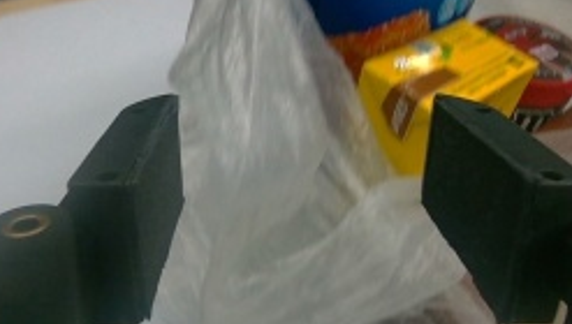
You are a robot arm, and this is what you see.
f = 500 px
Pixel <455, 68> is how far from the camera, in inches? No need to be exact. Roughly 8 inches.
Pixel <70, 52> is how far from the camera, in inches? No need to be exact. Roughly 14 inches.
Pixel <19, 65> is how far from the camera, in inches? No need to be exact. Roughly 13 inches.
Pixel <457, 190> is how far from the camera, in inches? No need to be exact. Roughly 4 inches.
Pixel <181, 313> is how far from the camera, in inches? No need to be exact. Roughly 9 inches.
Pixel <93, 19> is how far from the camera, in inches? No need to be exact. Roughly 15 inches.
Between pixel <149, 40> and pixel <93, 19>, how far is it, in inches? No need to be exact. Roughly 2 inches.
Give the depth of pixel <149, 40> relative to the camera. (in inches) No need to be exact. Roughly 15 inches.
